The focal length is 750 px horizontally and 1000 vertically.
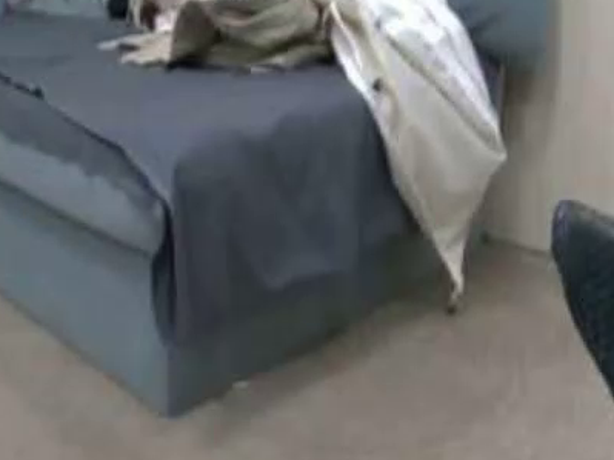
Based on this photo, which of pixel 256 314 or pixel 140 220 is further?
pixel 256 314

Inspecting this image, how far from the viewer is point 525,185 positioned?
53.23 inches

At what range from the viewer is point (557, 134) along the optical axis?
1304 millimetres

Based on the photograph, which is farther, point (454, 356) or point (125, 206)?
point (454, 356)

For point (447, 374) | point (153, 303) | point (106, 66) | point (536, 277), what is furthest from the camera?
point (536, 277)

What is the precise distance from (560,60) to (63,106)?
79.3cm

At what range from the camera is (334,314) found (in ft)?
3.568

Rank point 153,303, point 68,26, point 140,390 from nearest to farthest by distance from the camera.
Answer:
1. point 153,303
2. point 140,390
3. point 68,26

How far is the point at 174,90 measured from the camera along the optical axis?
0.999 metres

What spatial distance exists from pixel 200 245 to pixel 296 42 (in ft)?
1.231

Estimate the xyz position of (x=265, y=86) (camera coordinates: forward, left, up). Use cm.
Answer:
(101.5, 5.9, 14.4)

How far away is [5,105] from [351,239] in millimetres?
502

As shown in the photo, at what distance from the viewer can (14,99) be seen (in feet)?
3.245

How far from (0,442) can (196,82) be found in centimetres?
44.3

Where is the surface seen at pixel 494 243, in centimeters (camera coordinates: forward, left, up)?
(139.3, -32.1, -1.9)

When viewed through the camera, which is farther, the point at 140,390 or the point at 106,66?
the point at 106,66

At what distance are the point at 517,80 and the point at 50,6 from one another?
102.9 cm

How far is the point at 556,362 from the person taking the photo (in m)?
1.057

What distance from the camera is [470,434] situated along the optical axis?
91.4 centimetres

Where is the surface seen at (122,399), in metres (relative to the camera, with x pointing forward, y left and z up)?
(0.947, 0.240, -0.165)

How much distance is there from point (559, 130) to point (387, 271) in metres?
0.360

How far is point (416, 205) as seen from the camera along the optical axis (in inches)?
42.46

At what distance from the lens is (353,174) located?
997 millimetres
